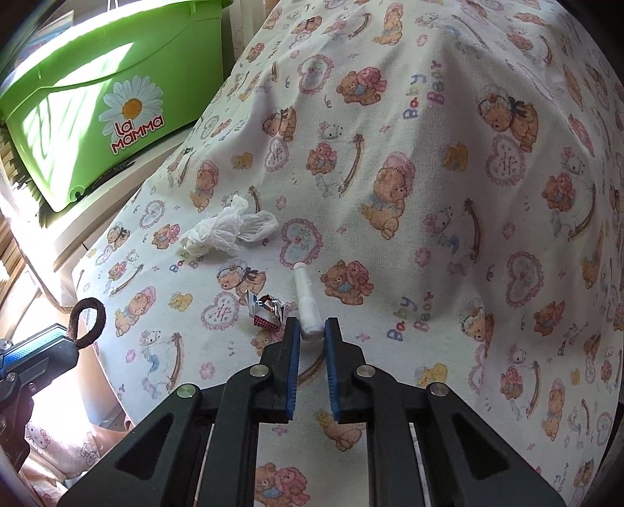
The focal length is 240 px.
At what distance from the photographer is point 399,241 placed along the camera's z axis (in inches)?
5.07

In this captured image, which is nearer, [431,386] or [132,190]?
[431,386]

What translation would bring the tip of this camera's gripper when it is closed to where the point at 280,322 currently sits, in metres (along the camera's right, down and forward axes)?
(-0.020, -0.001, 0.009)

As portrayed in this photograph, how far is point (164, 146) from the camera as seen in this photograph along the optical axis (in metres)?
0.310

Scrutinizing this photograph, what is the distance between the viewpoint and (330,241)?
0.530 feet

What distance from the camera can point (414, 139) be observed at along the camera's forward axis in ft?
0.344

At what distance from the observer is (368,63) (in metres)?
0.115

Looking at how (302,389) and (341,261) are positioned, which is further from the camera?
(341,261)

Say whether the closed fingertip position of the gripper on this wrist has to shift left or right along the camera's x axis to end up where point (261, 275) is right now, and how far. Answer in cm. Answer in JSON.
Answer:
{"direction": "left", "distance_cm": 3.6}

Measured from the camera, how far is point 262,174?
184 mm

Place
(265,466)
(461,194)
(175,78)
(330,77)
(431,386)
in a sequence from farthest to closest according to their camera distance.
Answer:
(175,78)
(330,77)
(461,194)
(265,466)
(431,386)

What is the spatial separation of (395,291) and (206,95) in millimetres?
463

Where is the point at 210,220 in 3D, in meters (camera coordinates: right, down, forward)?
(-0.077, -0.032, 0.168)

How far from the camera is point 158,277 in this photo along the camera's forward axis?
16.6 centimetres

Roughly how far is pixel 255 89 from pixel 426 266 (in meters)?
0.194

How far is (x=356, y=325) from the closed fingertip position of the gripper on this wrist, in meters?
0.027

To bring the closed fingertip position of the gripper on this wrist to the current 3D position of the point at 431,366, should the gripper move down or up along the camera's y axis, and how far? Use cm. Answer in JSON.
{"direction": "down", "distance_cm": 2.2}

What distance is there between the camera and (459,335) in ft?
0.383

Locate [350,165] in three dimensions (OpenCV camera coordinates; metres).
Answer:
(0.025, -0.062, 0.142)

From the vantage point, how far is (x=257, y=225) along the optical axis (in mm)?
179

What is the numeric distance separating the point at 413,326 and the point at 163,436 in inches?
5.49

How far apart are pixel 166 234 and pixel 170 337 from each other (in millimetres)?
108

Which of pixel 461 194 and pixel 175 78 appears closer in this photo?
pixel 461 194

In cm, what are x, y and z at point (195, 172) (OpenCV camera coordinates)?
(-11.0, -8.5, 19.6)

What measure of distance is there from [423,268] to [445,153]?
65 mm

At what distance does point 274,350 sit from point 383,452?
0.061 meters

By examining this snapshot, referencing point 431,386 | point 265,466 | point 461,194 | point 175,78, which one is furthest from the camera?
point 175,78
